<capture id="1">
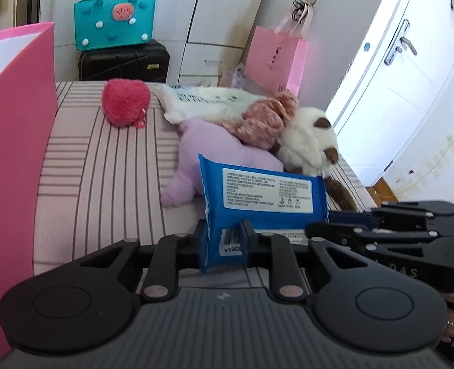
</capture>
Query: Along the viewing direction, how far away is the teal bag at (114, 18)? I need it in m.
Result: Around 0.549 meters
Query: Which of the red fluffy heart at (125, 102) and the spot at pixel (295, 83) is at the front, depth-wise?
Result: The red fluffy heart at (125, 102)
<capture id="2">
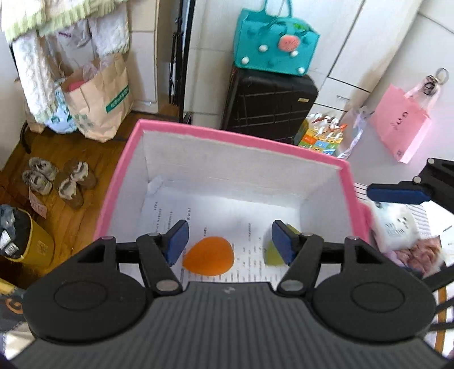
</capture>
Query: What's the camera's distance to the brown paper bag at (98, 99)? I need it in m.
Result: Around 0.703 meters
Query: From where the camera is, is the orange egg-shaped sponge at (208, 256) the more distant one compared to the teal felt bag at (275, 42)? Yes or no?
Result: No
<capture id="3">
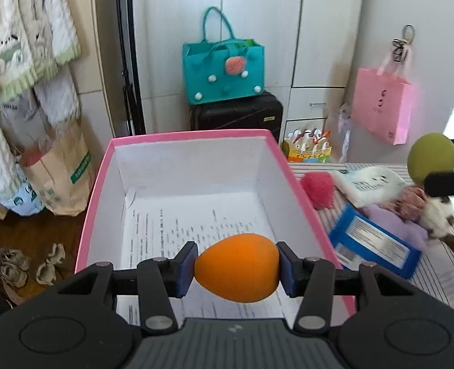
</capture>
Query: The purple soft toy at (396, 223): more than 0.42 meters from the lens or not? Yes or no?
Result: No
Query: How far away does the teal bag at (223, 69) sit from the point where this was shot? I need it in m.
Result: Around 0.840 meters
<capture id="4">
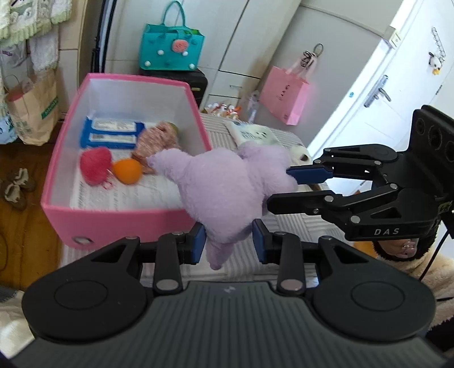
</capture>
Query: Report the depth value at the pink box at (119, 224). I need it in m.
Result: Around 0.185 meters
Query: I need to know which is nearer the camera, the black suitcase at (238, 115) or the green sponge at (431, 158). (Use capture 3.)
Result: The green sponge
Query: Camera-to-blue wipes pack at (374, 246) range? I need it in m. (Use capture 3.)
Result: Around 0.287 meters
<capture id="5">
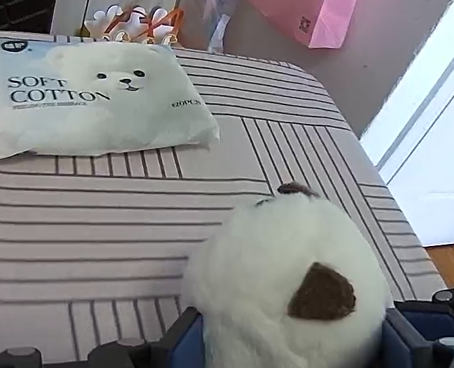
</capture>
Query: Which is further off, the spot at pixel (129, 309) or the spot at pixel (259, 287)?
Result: The spot at pixel (129, 309)
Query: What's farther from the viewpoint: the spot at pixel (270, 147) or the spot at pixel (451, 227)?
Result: The spot at pixel (451, 227)
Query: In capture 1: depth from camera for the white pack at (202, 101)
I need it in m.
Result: Around 0.262 meters
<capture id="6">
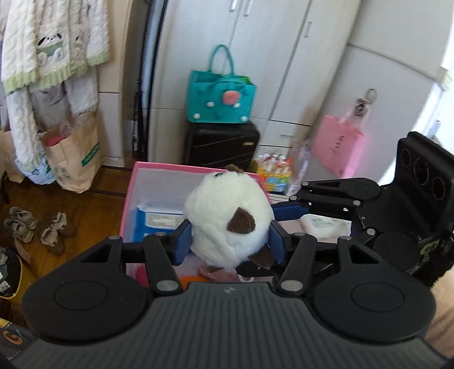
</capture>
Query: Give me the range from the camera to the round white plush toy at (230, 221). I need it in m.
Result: Around 0.139 meters
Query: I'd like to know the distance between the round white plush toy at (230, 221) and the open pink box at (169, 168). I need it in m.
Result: Around 0.200 meters
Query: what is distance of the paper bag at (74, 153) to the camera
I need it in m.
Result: Around 0.774 meters
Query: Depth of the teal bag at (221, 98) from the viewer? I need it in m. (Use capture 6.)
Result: Around 0.865 meters
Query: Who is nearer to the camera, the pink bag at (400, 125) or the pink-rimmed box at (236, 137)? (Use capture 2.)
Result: The pink-rimmed box
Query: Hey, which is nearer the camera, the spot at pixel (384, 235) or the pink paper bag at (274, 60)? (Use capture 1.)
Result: The spot at pixel (384, 235)
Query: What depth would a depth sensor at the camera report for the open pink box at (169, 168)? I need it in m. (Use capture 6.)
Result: Around 0.313 meters
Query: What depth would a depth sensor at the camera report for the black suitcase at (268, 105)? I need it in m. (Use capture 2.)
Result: Around 0.795 meters
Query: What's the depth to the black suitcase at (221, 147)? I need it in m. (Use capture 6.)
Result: Around 0.980 meters
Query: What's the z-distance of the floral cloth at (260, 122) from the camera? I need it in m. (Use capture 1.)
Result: Around 0.208 meters
